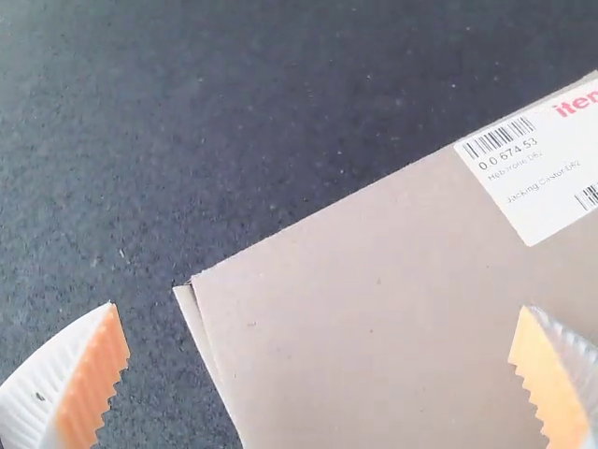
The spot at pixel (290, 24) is 0mm above the floor.
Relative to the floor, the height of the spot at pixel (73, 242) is 0mm.
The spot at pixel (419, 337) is 86mm above the floor.
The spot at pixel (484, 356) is 87mm above the floor.
